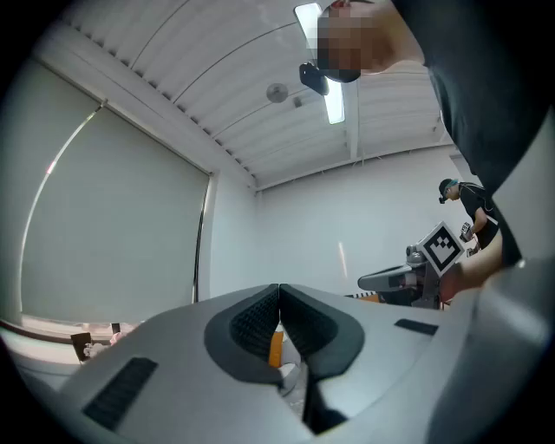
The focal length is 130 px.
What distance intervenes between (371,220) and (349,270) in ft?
2.750

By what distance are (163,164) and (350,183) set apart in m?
2.717

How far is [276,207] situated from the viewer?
2.506 m

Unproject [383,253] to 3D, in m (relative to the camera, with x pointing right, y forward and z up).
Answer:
(1.507, 1.554, -0.469)

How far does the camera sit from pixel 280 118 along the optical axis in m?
1.444

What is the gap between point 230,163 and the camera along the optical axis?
1896mm

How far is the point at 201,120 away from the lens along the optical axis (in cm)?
131.8

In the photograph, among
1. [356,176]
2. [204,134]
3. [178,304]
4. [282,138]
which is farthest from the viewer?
[356,176]

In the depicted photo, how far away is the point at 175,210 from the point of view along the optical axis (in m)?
1.247

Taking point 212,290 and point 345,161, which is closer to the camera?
point 212,290

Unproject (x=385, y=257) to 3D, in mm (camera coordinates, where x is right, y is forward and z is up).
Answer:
(1521, 1526, -516)

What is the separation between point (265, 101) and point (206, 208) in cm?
156.5

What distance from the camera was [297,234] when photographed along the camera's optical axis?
2173 millimetres

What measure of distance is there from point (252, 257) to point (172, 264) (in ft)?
4.121

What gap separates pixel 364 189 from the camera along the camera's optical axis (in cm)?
193.2

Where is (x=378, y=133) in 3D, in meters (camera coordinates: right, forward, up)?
(1.559, 1.516, 1.377)

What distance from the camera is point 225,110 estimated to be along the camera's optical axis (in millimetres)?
1270

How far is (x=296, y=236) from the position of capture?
2.175 metres

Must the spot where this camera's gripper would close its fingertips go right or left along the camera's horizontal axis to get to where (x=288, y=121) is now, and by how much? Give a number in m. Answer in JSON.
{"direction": "right", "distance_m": 0.121}

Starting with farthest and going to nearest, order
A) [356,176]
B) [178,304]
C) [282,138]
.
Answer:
[356,176] > [282,138] > [178,304]

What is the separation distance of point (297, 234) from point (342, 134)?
5.746 feet

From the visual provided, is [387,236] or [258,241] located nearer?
[387,236]

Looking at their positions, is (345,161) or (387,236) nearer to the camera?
(387,236)

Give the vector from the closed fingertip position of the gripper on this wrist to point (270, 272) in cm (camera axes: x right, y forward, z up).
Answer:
(-15.2, 201.9, -82.6)

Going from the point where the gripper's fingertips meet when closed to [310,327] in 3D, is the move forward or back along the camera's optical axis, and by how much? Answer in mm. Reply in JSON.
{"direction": "back", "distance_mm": 40}

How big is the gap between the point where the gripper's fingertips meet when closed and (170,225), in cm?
157.6

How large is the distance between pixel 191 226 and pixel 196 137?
1124 mm
